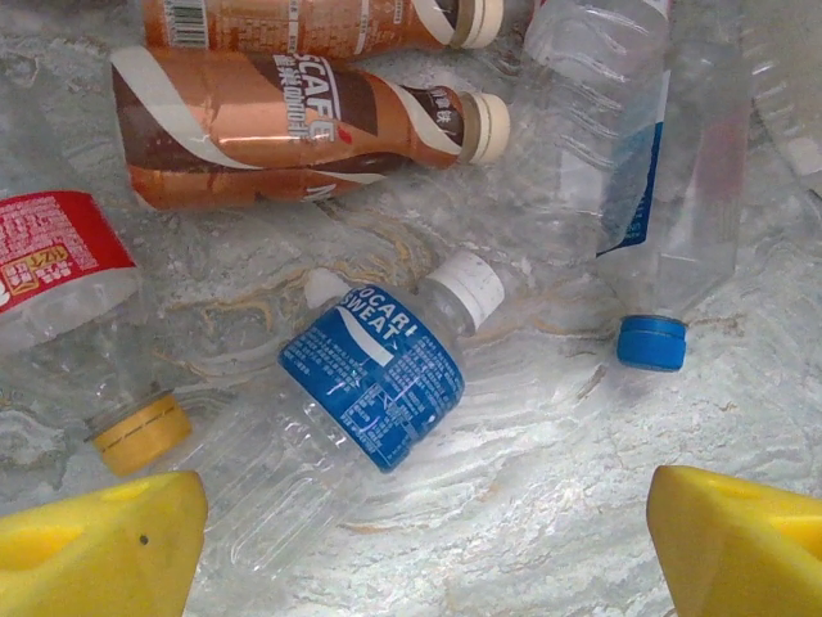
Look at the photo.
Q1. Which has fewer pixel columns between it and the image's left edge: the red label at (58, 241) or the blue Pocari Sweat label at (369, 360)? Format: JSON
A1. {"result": "the red label"}

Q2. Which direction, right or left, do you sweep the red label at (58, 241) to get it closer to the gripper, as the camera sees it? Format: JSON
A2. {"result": "right"}

